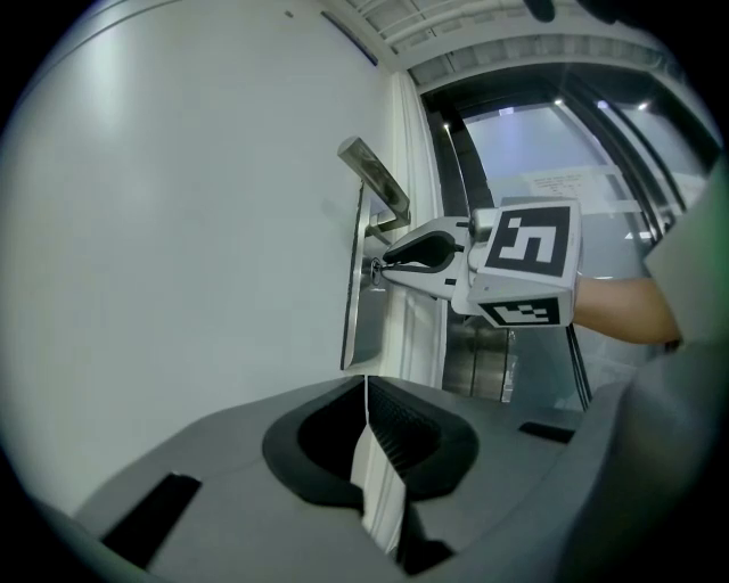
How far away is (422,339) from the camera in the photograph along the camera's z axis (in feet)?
0.886

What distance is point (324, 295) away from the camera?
0.173 m

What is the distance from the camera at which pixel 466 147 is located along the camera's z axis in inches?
25.53

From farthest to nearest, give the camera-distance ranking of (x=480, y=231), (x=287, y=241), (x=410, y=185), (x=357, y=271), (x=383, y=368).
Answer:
(x=410, y=185) → (x=383, y=368) → (x=357, y=271) → (x=287, y=241) → (x=480, y=231)

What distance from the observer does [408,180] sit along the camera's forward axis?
29.9 cm

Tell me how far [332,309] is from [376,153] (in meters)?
0.301

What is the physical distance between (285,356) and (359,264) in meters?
0.131

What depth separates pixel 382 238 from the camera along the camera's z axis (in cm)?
24.1

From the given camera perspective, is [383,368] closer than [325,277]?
No

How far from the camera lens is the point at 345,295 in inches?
7.74

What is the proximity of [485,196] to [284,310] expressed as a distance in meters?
0.824

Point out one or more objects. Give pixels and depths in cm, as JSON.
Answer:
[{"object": "plate", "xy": [355, 319], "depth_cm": 19.6}]

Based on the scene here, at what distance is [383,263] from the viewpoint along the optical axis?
0.240m

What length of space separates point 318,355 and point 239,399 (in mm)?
81

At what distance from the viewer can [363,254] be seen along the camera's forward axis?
213mm

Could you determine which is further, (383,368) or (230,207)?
(383,368)

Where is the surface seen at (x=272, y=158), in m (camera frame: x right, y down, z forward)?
(-0.089, -0.129, 0.128)

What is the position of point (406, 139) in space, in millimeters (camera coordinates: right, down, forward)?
(98, -368, 325)
